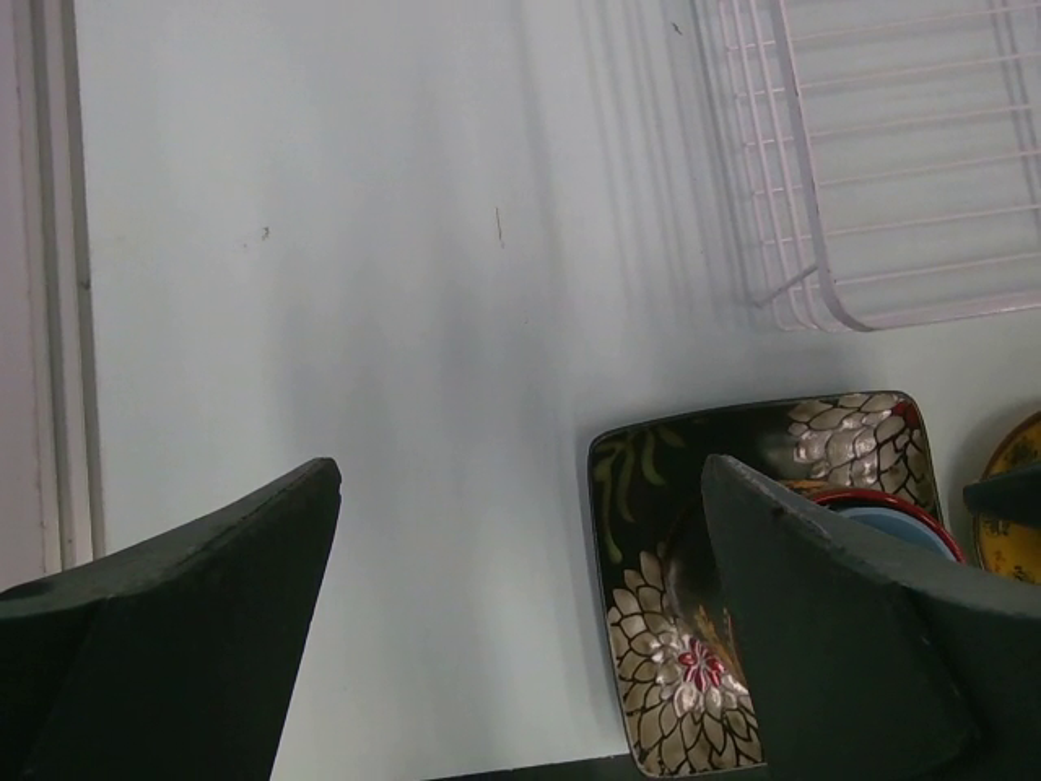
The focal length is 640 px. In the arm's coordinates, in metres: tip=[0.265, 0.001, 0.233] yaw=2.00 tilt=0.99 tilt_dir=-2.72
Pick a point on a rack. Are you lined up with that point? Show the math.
Rack: pixel (880, 129)
Going straight down, the gripper lands at: (516, 466)
Offset right in the picture ≈ 0.228 m
Offset up in the picture ≈ 0.208 m
Picture right, in the arm's axes = (cos(yaw), sin(yaw)) = (cos(2.00), sin(2.00)) = (-0.416, 0.909)
Picture up, in the arm's axes = (-sin(yaw), cos(yaw)) = (-0.909, -0.416)
Move = offset right * picture right + offset up * picture up = 0.228 * (-0.416, 0.909) + 0.208 * (-0.909, -0.416) = (-0.284, 0.121) m
Goal = tip + move = (0.265, 0.001) + (-0.284, 0.121) = (-0.019, 0.122) m
Distance to move = sqrt((-0.284)^2 + 0.121^2) = 0.309 m
Lined up (within 0.02 m)? 0.309 >= 0.02, so no
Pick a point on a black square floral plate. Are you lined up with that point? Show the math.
Black square floral plate: pixel (688, 711)
Going straight down, the gripper lands at: (516, 466)
Offset right in the picture ≈ 0.095 m
Offset up in the picture ≈ -0.136 m
Picture right, in the arm's axes = (cos(yaw), sin(yaw)) = (cos(2.00), sin(2.00)) = (-0.416, 0.909)
Picture up, in the arm's axes = (-sin(yaw), cos(yaw)) = (-0.909, -0.416)
Move = offset right * picture right + offset up * picture up = 0.095 * (-0.416, 0.909) + (-0.136) * (-0.909, -0.416) = (0.084, 0.143) m
Goal = tip + move = (0.265, 0.001) + (0.084, 0.143) = (0.349, 0.144) m
Distance to move = sqrt(0.084^2 + 0.143^2) = 0.166 m
Lined up (within 0.02 m)? 0.166 >= 0.02, so no
